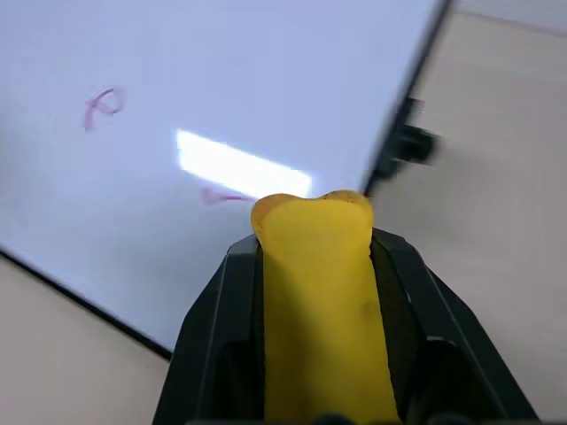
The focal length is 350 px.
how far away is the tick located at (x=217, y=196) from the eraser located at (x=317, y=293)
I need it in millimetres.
89 mm
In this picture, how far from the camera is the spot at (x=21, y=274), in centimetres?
18.2 cm
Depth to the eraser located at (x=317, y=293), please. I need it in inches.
3.2 in
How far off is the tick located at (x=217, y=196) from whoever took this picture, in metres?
0.158 m
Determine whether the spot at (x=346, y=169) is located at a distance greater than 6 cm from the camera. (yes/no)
yes
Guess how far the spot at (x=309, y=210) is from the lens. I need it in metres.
0.089 m
